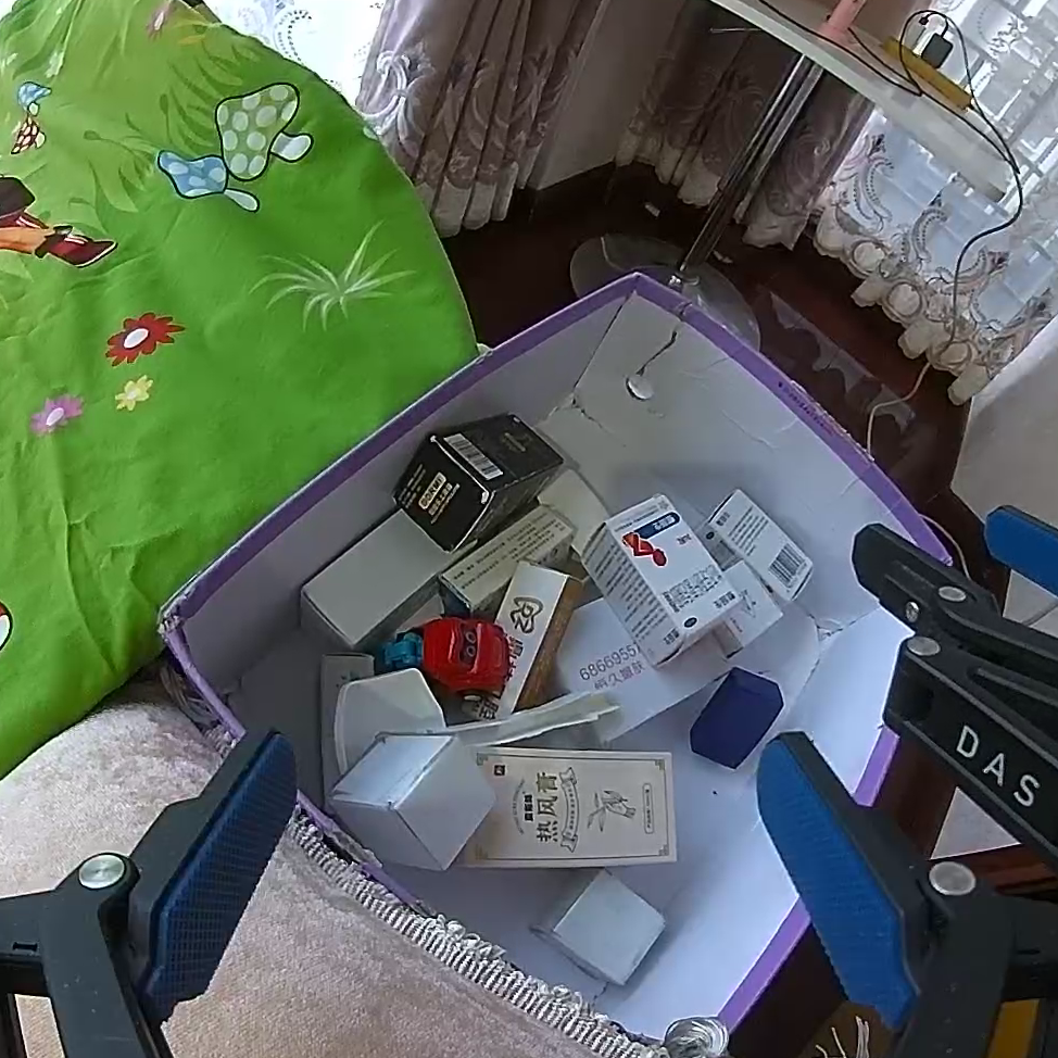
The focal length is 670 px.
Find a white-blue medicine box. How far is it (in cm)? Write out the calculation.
Pixel: (651, 579)
Endpoints: (616, 514), (699, 639)
Span in the image = √((699 − 616)² + (639 − 514)²) = 150 px
Actual span ≈ 7.0 cm
Distance = focal length × actual span / span in the image = 670 × 7.0 / 150 = 31.3 cm
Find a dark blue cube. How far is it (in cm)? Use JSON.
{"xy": [738, 717], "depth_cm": 33.4}
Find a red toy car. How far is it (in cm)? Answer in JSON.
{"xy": [466, 655], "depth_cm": 29.4}
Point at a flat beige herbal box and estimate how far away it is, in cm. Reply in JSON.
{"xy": [577, 807], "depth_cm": 26.9}
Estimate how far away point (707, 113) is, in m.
1.232
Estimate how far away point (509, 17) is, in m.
0.715
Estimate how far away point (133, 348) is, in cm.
24.5
